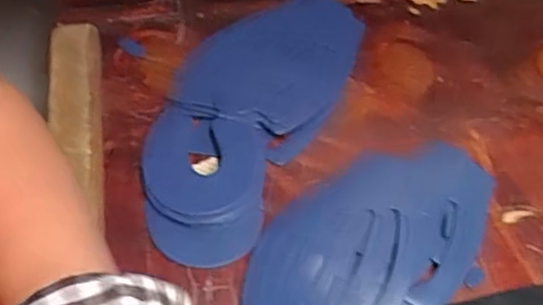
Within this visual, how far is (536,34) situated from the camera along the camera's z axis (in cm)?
54.6

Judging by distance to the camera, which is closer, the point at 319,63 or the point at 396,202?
the point at 396,202

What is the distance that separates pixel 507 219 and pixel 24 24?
70.2 centimetres

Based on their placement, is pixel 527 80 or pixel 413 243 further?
pixel 527 80

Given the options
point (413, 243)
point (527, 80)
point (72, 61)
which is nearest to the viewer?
point (413, 243)

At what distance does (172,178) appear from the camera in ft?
1.42

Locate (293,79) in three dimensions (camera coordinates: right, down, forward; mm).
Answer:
(17, -56, 495)

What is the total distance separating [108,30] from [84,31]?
0.104 feet

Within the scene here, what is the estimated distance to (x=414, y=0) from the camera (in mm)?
566

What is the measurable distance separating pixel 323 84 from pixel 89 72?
0.17 m

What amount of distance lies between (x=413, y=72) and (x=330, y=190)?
13.7 cm

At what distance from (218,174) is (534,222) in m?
0.23

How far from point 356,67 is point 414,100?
0.05 metres

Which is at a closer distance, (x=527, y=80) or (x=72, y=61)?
(x=72, y=61)

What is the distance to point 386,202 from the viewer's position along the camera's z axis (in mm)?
430

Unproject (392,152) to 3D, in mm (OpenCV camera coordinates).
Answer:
(89, 1, 466)

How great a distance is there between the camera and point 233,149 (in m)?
0.46

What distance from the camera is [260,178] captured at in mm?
447

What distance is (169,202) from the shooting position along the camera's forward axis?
422 mm

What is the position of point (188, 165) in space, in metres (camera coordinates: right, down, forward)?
(-0.058, 0.009, 0.444)

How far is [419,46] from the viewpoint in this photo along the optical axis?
53.4 centimetres

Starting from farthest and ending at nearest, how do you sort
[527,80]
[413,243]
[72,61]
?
1. [527,80]
2. [72,61]
3. [413,243]

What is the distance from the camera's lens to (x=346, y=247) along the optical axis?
16.22 inches
